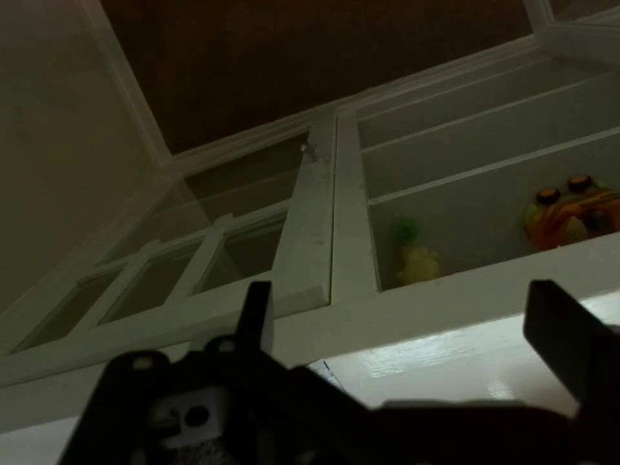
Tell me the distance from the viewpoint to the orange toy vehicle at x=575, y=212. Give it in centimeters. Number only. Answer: 62.7
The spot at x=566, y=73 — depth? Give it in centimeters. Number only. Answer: 105.3
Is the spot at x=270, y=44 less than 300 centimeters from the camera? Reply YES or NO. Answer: YES
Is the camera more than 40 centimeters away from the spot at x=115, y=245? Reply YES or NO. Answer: YES
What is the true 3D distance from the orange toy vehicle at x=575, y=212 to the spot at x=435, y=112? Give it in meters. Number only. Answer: 0.570
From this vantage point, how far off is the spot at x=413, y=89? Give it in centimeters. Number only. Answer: 121.1
